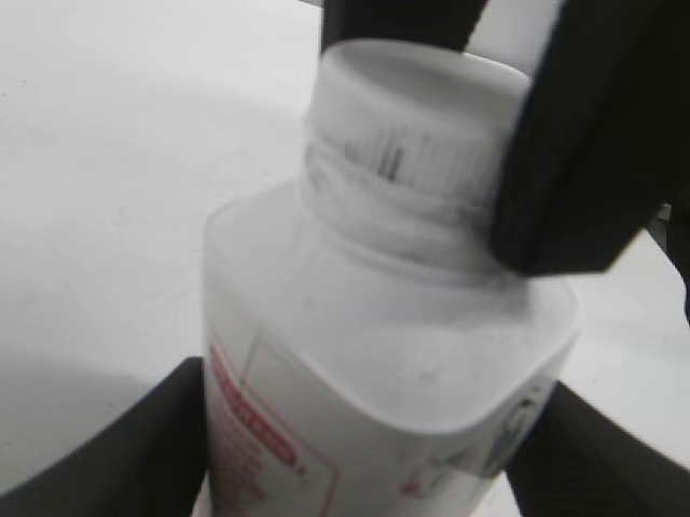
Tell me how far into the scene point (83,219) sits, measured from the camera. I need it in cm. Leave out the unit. 21.7
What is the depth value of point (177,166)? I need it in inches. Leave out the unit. 10.5
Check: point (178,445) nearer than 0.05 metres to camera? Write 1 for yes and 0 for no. 0
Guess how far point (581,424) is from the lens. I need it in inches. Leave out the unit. 3.5
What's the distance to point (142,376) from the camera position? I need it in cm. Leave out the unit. 16.8
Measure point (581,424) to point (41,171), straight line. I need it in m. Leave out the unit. 0.233
